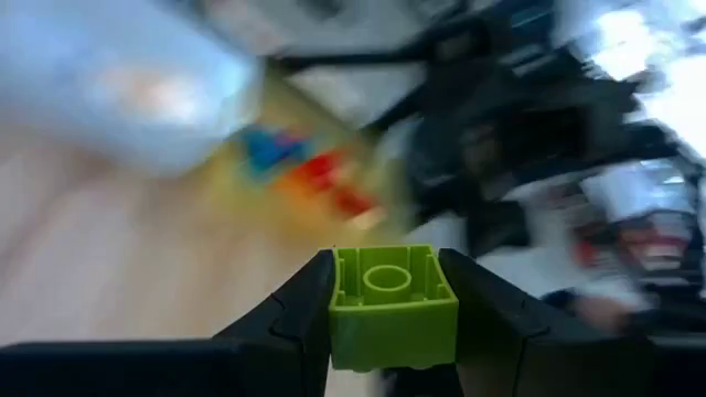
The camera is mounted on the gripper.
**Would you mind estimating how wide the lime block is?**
31 millimetres

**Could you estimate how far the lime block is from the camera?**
81 millimetres

